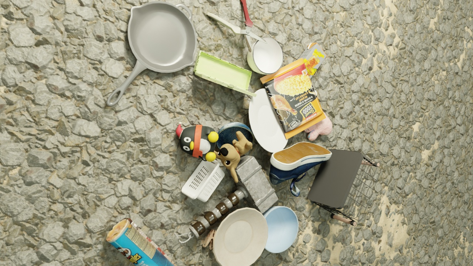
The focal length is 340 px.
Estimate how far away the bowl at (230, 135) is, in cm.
102.7
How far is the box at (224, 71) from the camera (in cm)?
101.4
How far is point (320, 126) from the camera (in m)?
1.171
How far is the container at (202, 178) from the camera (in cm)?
98.8
